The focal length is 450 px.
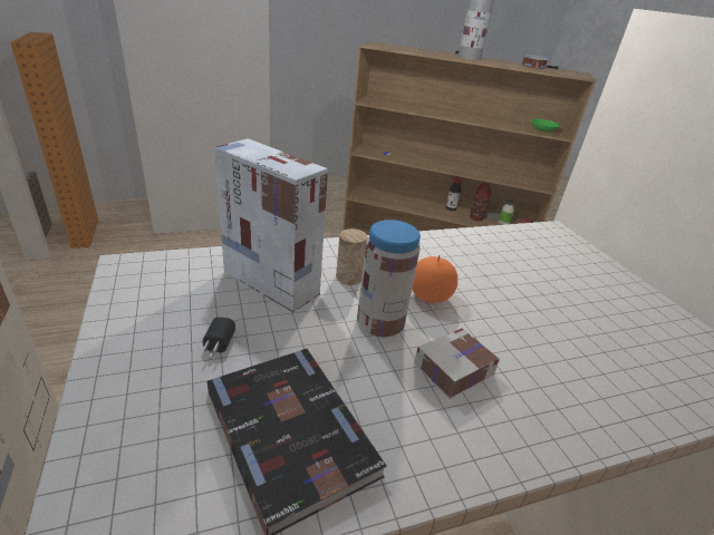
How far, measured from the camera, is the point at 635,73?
0.805 metres

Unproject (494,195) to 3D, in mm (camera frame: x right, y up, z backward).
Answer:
(624, 326, -2028)

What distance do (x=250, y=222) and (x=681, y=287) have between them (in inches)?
28.38

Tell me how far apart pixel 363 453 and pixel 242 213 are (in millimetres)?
360

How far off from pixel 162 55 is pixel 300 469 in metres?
2.113

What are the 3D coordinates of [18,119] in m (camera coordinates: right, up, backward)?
(-1.740, 0.760, -2.301)

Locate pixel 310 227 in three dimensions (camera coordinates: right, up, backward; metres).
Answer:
(-0.063, 0.054, -0.605)

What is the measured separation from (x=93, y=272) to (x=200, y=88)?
100.7cm

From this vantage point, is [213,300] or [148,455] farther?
[213,300]

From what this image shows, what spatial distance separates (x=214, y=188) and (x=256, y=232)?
192.9 cm

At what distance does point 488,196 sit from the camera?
1.926m

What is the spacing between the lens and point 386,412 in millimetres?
520

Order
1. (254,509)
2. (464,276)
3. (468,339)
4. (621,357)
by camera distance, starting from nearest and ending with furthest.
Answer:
(254,509), (468,339), (621,357), (464,276)

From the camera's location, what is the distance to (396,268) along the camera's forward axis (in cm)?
55.8

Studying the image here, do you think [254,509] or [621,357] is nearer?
[254,509]

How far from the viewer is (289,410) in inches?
19.14

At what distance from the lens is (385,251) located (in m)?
0.553

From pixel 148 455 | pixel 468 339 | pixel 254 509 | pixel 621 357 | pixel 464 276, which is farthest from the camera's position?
pixel 464 276

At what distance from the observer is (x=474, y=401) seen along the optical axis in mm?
547

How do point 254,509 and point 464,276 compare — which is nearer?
point 254,509

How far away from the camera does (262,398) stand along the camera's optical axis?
49.6 centimetres

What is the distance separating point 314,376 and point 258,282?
0.672ft

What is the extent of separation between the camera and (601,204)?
899 mm
